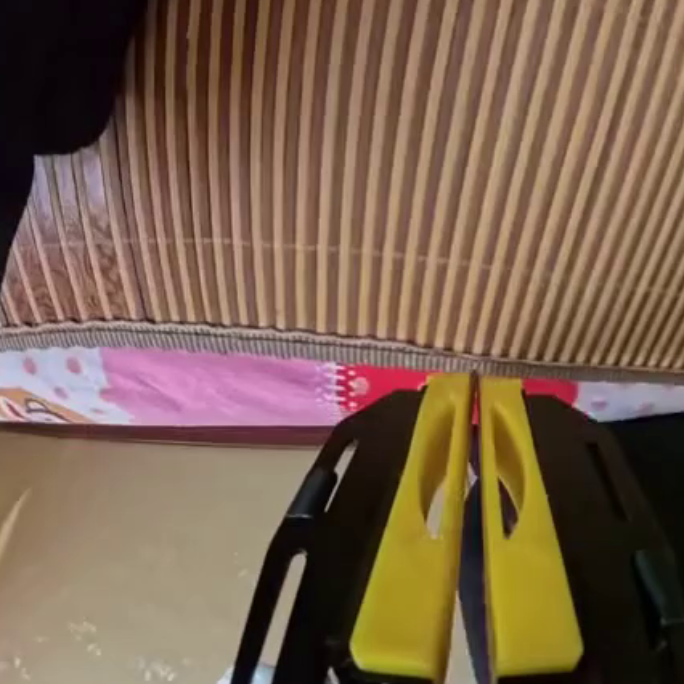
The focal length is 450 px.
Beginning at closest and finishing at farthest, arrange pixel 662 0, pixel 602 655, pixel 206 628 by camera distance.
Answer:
pixel 602 655 → pixel 662 0 → pixel 206 628

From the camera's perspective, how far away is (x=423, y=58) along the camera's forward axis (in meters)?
0.187

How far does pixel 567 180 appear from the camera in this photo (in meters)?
0.207

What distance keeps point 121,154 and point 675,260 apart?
1.065 ft

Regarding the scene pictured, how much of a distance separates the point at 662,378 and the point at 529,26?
0.832ft

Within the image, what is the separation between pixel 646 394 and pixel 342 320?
22.7 cm

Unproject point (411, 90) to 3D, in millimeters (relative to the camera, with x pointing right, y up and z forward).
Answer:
(26, 118, 197)

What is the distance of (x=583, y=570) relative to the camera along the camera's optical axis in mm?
62

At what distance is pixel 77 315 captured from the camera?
0.288 metres

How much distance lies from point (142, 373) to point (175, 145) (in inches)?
6.06

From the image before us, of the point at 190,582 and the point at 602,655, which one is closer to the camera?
the point at 602,655

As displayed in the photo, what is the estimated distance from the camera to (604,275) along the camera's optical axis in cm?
23.3

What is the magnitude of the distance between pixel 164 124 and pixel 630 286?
278 mm

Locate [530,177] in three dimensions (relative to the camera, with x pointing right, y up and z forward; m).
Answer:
(0.092, 0.087, 0.211)

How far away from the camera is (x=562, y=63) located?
176mm

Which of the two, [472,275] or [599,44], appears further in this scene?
[472,275]

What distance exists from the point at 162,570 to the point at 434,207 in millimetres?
1315

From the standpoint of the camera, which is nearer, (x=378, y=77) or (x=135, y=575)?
(x=378, y=77)

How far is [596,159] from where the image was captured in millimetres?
198

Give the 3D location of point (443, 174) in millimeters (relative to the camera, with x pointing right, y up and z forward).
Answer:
(47, 85, 217)

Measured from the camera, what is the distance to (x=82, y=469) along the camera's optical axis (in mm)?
1434

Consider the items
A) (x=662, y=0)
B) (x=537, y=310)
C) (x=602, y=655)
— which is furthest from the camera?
(x=537, y=310)

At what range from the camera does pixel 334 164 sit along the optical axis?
0.726ft
